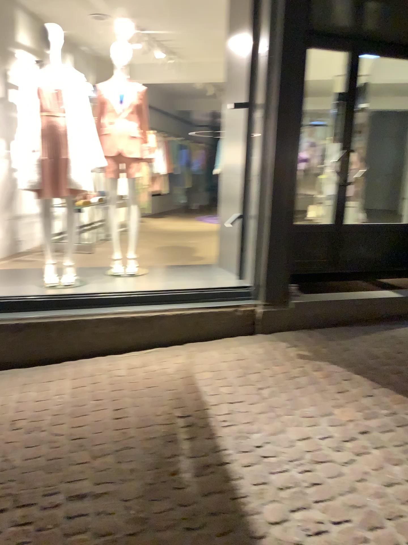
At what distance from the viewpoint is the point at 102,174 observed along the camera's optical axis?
12.2 feet

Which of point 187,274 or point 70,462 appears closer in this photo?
point 70,462

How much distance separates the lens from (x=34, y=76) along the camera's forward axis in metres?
3.30

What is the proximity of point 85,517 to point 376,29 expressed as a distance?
401cm

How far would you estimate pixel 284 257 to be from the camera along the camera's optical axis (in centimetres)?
361

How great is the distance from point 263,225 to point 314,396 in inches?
57.0

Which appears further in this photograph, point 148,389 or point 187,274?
point 187,274

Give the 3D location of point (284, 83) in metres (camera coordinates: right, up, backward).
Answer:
(0.60, 1.34, -3.31)

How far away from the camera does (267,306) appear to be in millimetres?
3602

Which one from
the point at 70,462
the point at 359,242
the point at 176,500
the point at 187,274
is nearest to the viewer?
the point at 176,500

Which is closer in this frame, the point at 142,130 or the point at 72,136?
the point at 72,136

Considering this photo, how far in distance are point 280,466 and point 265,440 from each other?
0.19 metres

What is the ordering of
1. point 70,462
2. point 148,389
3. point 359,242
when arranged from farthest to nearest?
point 359,242, point 148,389, point 70,462

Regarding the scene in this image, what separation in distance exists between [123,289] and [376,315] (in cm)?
202

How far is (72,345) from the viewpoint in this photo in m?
3.17

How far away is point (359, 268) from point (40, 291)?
309 cm

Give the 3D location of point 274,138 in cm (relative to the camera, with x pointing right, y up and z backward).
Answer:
(54, 98, -344)

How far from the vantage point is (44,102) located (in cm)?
327

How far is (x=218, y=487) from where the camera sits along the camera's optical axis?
1.89 m

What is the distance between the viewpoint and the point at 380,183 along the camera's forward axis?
442cm

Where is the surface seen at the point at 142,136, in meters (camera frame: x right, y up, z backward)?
(-0.50, 1.07, -3.70)

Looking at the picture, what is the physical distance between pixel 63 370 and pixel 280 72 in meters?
2.60

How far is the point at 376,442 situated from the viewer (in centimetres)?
215
